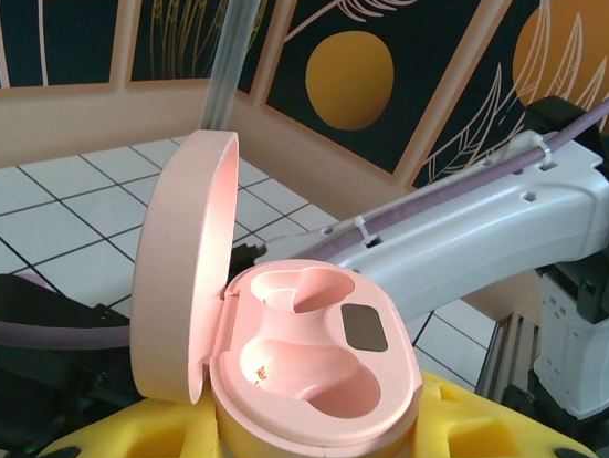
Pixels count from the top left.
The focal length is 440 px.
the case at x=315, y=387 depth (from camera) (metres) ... 0.080
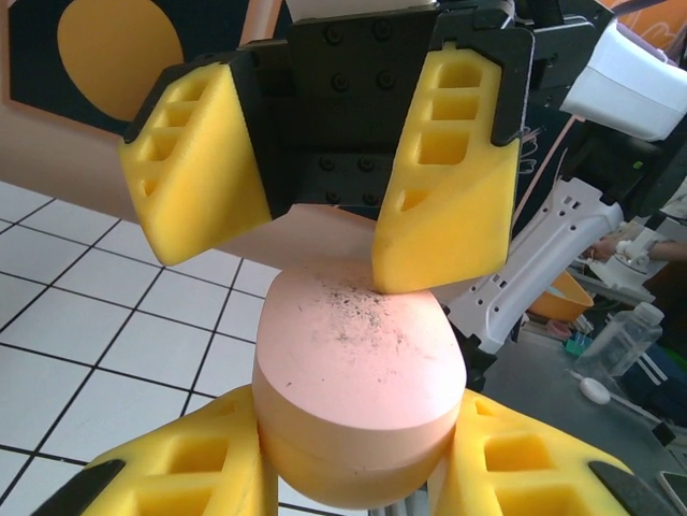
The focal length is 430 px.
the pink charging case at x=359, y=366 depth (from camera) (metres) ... 0.070
